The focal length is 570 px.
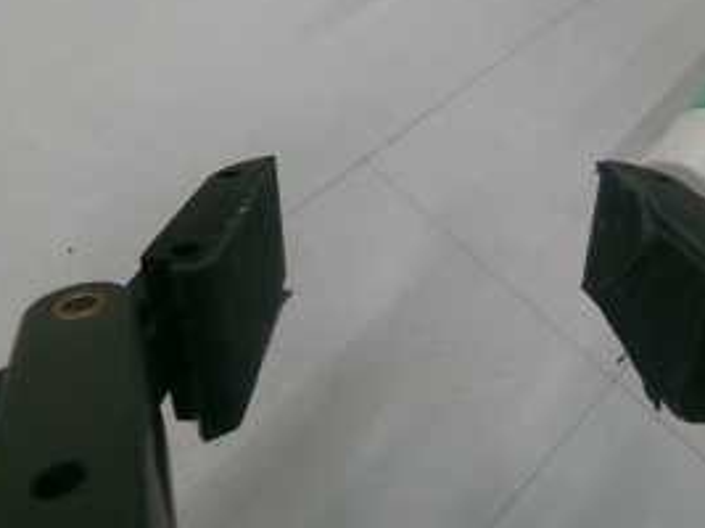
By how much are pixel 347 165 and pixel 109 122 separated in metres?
0.074

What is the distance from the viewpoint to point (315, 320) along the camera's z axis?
14.7 centimetres

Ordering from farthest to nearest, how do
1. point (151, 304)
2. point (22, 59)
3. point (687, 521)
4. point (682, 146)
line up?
1. point (22, 59)
2. point (682, 146)
3. point (687, 521)
4. point (151, 304)

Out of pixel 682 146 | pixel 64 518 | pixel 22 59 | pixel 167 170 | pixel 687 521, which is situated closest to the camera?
pixel 64 518

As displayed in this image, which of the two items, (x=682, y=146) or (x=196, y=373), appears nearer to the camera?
(x=196, y=373)

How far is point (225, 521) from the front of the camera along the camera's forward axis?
125mm

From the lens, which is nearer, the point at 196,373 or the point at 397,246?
the point at 196,373

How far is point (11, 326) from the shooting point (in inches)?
5.82

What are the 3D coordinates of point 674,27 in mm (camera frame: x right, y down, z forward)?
(116, -85, 195)

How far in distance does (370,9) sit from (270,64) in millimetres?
44

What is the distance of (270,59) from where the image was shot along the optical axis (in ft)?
0.628

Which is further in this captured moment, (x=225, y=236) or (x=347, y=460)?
(x=347, y=460)

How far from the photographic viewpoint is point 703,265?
0.241 ft

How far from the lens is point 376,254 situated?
6.12 inches

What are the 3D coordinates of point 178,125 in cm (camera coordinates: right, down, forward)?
(-5.3, -4.2, 17.8)

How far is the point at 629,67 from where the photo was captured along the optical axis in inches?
7.34

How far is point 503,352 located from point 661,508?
49mm

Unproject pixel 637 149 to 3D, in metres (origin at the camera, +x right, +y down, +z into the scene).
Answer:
(0.089, -0.036, 0.170)

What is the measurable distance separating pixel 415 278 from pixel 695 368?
8.2 cm

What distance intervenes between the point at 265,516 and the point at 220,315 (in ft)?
0.210

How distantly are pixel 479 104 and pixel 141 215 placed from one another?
0.353 ft

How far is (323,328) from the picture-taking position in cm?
14.6

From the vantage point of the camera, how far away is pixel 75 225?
0.530 feet
